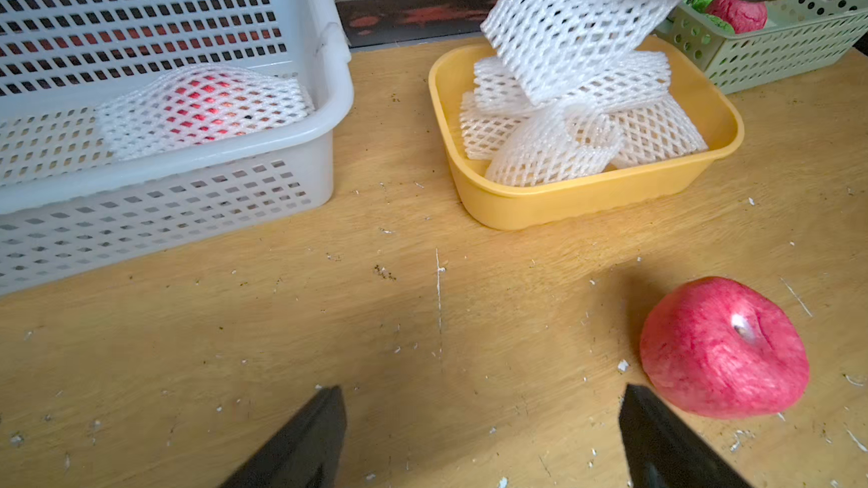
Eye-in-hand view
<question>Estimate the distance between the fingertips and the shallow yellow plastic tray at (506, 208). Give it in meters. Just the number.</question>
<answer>0.155</answer>
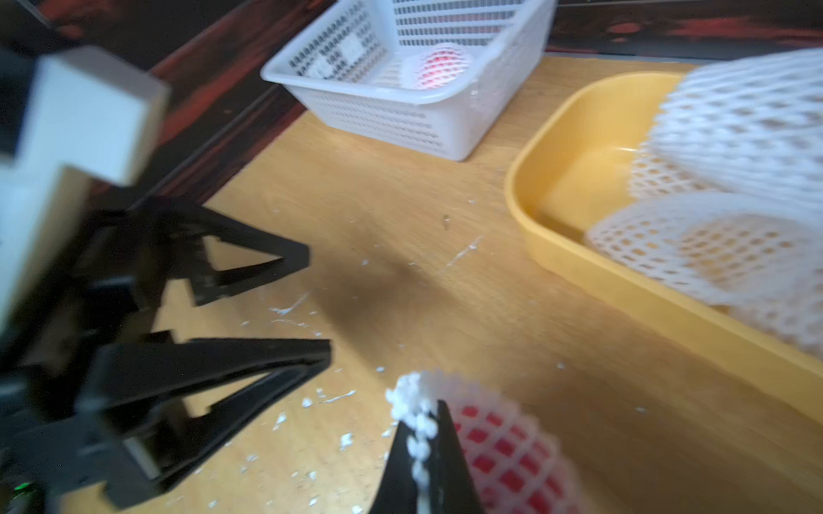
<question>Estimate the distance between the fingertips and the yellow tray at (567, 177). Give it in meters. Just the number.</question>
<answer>0.255</answer>
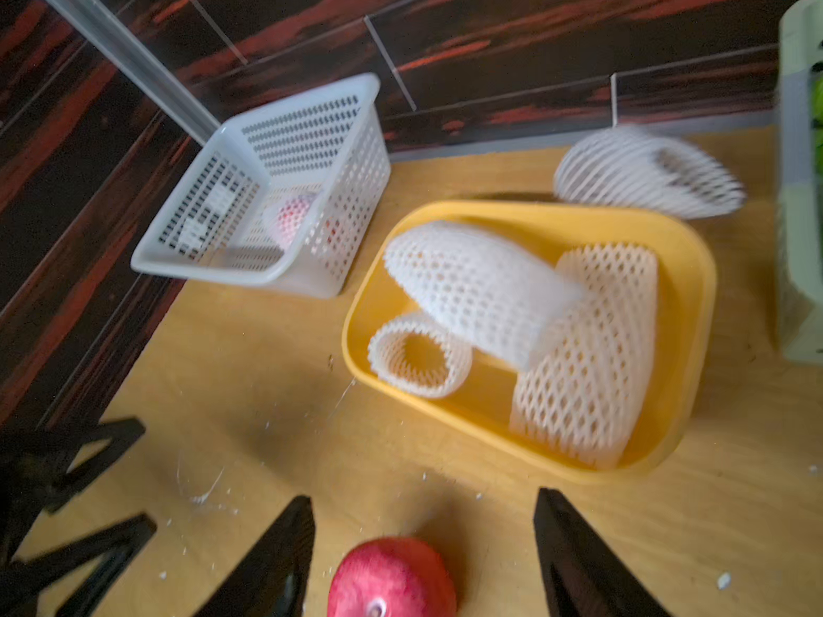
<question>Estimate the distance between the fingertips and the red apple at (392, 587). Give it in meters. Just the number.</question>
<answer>0.141</answer>
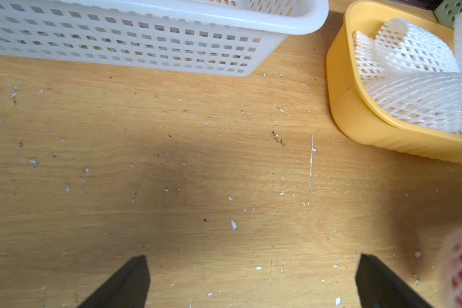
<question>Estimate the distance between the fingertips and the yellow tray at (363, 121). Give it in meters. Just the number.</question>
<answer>0.195</answer>
